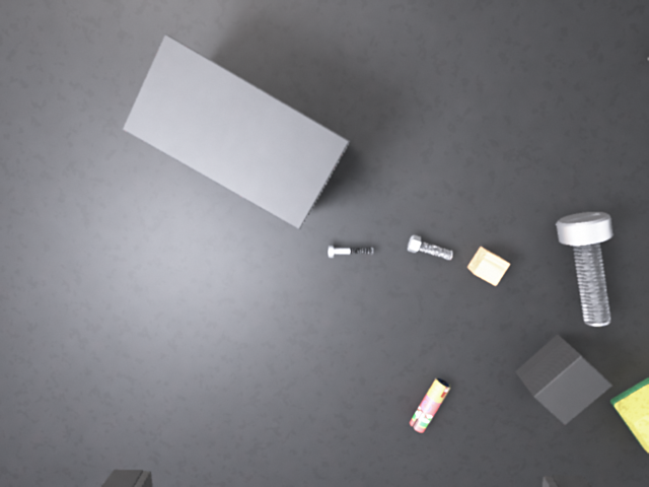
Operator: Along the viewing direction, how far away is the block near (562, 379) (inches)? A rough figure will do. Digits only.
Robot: 14
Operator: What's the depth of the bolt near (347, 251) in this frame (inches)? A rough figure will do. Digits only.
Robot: 15
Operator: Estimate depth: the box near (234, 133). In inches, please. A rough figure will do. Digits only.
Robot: 12
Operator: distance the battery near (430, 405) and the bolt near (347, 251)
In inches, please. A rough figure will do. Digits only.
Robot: 6
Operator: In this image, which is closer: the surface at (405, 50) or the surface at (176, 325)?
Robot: surface at (405, 50)
